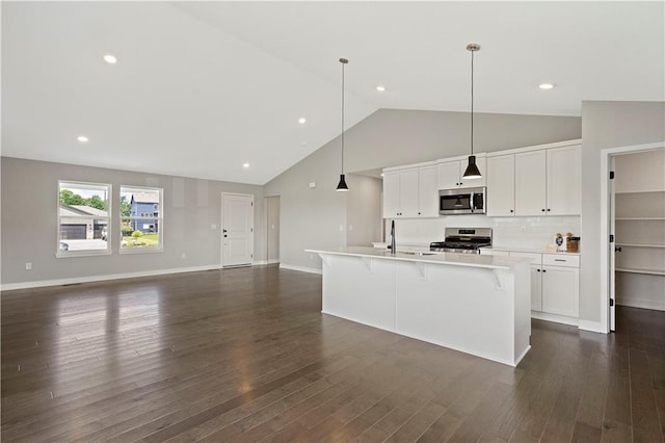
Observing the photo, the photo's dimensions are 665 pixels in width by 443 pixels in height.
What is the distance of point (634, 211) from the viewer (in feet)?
15.7

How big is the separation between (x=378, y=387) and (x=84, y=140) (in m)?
6.38

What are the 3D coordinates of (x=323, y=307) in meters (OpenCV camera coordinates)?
(-0.12, 1.20, 4.57)

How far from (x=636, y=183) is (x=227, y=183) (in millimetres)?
8509

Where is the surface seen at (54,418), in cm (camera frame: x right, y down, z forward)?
(-177, 126, 208)

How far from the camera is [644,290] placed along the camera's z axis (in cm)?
469

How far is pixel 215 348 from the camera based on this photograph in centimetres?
326

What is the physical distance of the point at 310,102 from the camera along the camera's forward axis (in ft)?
19.9

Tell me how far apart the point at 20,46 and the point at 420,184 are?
5.70m

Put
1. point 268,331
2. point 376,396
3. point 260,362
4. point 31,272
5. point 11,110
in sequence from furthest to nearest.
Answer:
point 31,272
point 11,110
point 268,331
point 260,362
point 376,396

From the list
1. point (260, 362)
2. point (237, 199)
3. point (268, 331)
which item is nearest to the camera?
point (260, 362)

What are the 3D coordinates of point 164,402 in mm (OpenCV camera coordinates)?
(-1167, 1261, 2270)

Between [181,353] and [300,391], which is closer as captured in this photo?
[300,391]

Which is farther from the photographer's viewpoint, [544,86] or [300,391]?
[544,86]

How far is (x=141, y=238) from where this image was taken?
7660 millimetres

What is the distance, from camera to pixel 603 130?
3.71 m

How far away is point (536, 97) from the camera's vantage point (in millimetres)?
3805

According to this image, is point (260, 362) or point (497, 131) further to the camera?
point (497, 131)

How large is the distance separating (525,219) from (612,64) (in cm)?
261

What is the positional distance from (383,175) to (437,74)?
3.06 meters

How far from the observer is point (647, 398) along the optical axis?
232cm

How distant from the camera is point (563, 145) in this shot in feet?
14.1

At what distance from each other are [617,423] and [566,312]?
228 centimetres
